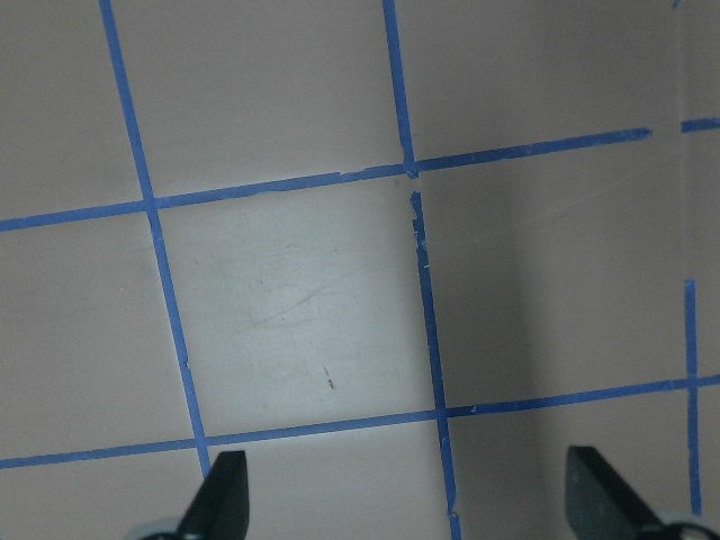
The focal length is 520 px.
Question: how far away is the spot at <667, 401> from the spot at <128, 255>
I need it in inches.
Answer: About 20.8in apart.

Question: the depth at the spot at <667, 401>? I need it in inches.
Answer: It's about 19.7in away.

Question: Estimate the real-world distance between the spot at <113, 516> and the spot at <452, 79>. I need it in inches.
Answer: Best guess: 21.5in.

